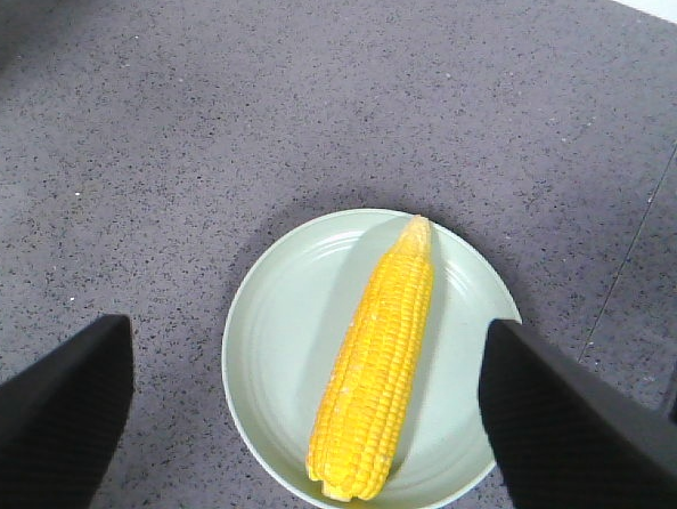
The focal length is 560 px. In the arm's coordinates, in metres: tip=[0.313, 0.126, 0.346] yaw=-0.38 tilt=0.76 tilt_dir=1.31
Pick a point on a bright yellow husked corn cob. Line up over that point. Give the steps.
Bright yellow husked corn cob: at (361, 411)
Spot straight below the gripper: (348, 412)
Error right in the picture ≈ 0.008 m
Error up in the picture ≈ 0.001 m
Picture right, in the arm's axes = (cos(yaw), sin(yaw)) = (cos(-0.38), sin(-0.38)) = (0.929, -0.371)
Picture up, in the arm's axes = (-sin(yaw), cos(yaw)) = (0.371, 0.929)
Move = error right · picture right + error up · picture up = 0.008 · (0.929, -0.371) + 0.001 · (0.371, 0.929) = (0.008, -0.002) m
Goal = tip + move = (0.313, 0.126) + (0.008, -0.002) = (0.321, 0.124) m
Distance to move = √(0.008² + (-0.002)²) = 0.008 m
Lined up before moving (within 0.02 m)? 0.008 < 0.02, so yes
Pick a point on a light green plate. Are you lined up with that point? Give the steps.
Light green plate: at (295, 303)
Spot straight below the gripper: (348, 412)
Error right in the picture ≈ -0.038 m
Error up in the picture ≈ 0.075 m
Picture right, in the arm's axes = (cos(yaw), sin(yaw)) = (cos(-0.38), sin(-0.38)) = (0.929, -0.371)
Picture up, in the arm's axes = (-sin(yaw), cos(yaw)) = (0.371, 0.929)
Move = error right · picture right + error up · picture up = -0.038 · (0.929, -0.371) + 0.075 · (0.371, 0.929) = (-0.007, 0.084) m
Goal = tip + move = (0.313, 0.126) + (-0.007, 0.084) = (0.306, 0.210) m
Distance to move = √((-0.007)² + 0.084²) = 0.084 m
Lined up (within 0.02 m)? 0.084 ≥ 0.02, so no
